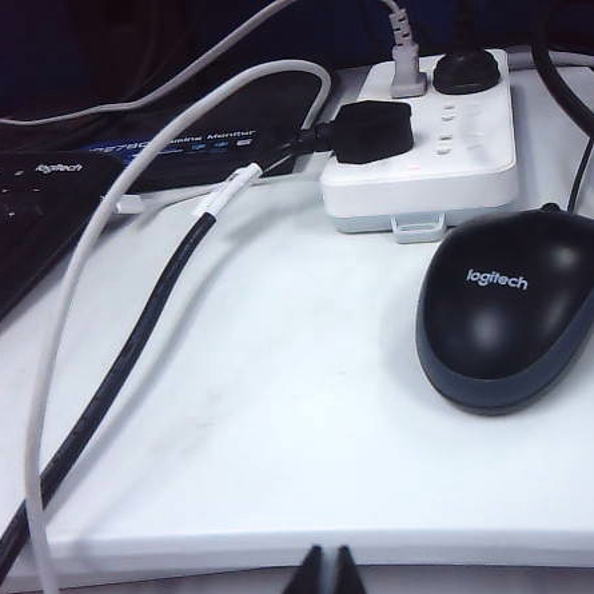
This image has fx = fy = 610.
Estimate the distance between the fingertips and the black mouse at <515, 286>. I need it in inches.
approx. 4 in

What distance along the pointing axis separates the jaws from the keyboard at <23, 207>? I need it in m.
approx. 0.22 m

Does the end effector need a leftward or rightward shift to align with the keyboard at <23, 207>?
left

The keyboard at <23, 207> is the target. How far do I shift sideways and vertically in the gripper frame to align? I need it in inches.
7 in to the left; 1 in down

